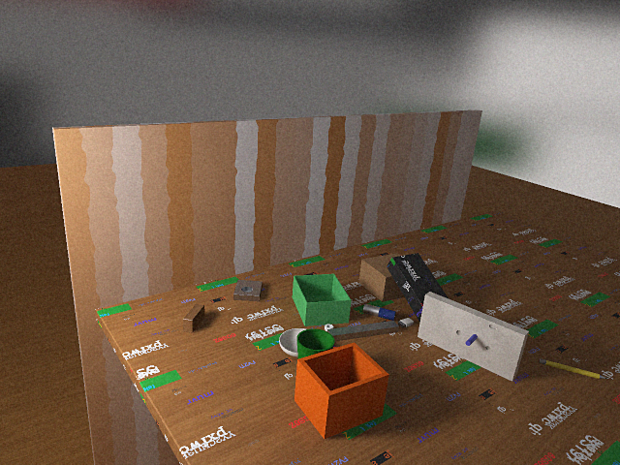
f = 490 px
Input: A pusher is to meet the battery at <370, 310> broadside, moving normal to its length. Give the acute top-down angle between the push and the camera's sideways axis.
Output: 71°.
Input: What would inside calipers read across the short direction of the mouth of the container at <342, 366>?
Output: 7.9cm.
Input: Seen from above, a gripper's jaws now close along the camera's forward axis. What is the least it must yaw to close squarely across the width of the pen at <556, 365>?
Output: 21°.
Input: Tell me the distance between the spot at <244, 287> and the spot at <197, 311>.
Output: 16.3cm.
